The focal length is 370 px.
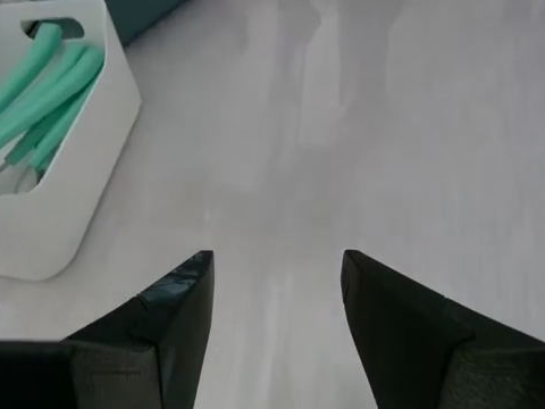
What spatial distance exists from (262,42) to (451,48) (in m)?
0.153

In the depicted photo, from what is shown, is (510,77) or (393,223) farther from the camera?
(510,77)

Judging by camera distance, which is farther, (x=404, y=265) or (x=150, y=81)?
(x=150, y=81)

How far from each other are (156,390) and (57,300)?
205 mm

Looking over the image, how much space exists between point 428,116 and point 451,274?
115mm

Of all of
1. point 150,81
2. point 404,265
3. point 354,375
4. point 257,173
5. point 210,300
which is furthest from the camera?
point 150,81

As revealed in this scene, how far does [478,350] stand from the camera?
5.7 centimetres

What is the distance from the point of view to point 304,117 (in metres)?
0.276

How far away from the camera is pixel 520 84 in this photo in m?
0.266

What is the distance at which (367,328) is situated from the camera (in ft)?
0.298

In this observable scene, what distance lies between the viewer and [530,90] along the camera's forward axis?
0.860ft

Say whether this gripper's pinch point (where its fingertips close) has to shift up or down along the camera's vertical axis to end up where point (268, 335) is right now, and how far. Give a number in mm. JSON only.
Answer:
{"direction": "down", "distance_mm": 50}

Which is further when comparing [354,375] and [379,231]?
[379,231]

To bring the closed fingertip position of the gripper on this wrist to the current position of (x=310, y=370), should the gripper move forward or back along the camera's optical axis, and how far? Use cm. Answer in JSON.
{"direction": "forward", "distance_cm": 7.4}

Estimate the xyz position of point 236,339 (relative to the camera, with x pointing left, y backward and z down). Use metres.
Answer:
(0.020, -0.197, 0.072)

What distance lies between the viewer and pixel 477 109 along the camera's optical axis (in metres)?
0.259

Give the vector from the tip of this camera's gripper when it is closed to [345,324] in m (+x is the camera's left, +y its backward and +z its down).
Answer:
(-0.037, -0.085, 0.042)

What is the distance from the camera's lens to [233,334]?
19.8 cm

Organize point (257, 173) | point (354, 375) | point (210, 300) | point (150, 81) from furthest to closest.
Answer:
point (150, 81), point (257, 173), point (354, 375), point (210, 300)

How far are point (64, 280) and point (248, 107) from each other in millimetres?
182

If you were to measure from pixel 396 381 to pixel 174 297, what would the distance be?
49mm

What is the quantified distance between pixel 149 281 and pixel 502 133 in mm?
242

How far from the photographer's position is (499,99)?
0.857ft

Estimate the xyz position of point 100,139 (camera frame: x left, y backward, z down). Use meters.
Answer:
(0.121, -0.249, -0.046)

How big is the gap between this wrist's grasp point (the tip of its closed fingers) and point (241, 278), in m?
0.109

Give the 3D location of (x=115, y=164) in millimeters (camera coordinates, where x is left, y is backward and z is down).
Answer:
(122, -276, -31)

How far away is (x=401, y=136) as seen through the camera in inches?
10.04
